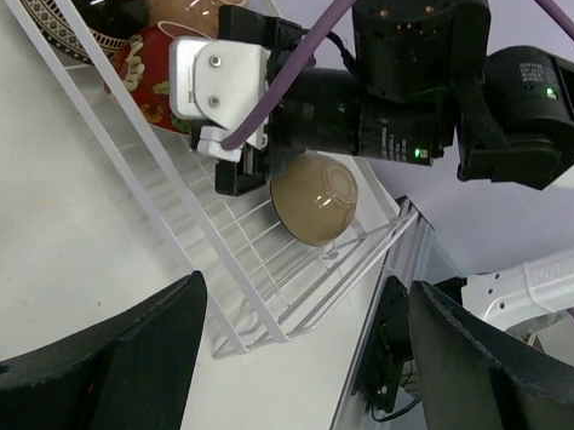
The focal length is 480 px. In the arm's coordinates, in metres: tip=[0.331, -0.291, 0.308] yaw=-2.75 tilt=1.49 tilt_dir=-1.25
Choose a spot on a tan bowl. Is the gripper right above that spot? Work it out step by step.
Tan bowl: at (315, 195)
Going straight down, the gripper lands at: (20, 420)
Error right in the picture ≈ 0.184 m
Error up in the picture ≈ 0.247 m
Picture right, in the arm's axes = (cos(yaw), sin(yaw)) = (cos(-2.75), sin(-2.75)) = (-0.924, -0.382)
Picture up, in the arm's axes = (-sin(yaw), cos(yaw)) = (0.382, -0.924)
Move = error right × picture right + error up × picture up = 0.184 × (-0.924, -0.382) + 0.247 × (0.382, -0.924) = (-0.076, -0.299) m
Goal = tip + move = (0.331, -0.291) + (-0.076, -0.299) = (0.255, -0.590) m
Distance to move = √((-0.076)² + (-0.299)²) = 0.309 m
Lined up (within 0.02 m)? 0.309 ≥ 0.02, so no
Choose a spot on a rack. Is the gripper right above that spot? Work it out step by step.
Rack: at (274, 284)
Going straight down, the gripper lands at: (20, 420)
Error right in the picture ≈ 0.196 m
Error up in the picture ≈ 0.172 m
Picture right, in the arm's axes = (cos(yaw), sin(yaw)) = (cos(-2.75), sin(-2.75)) = (-0.924, -0.382)
Picture up, in the arm's axes = (-sin(yaw), cos(yaw)) = (0.382, -0.924)
Move = error right × picture right + error up × picture up = 0.196 × (-0.924, -0.382) + 0.172 × (0.382, -0.924) = (-0.115, -0.234) m
Goal = tip + move = (0.331, -0.291) + (-0.115, -0.234) = (0.216, -0.525) m
Distance to move = √((-0.115)² + (-0.234)²) = 0.261 m
Lined up (within 0.02 m)? 0.261 ≥ 0.02, so no
